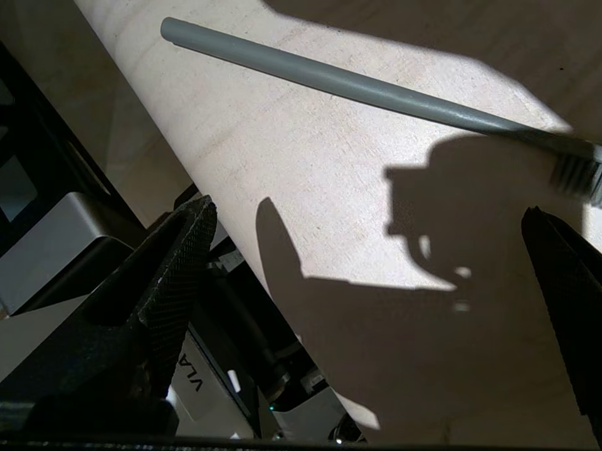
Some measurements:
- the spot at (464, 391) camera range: 14.5 cm
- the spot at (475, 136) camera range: 13.5 cm
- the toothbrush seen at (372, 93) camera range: 14.1 cm
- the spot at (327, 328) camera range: 16.7 cm
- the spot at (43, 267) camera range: 40.0 cm
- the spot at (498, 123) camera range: 12.8 cm
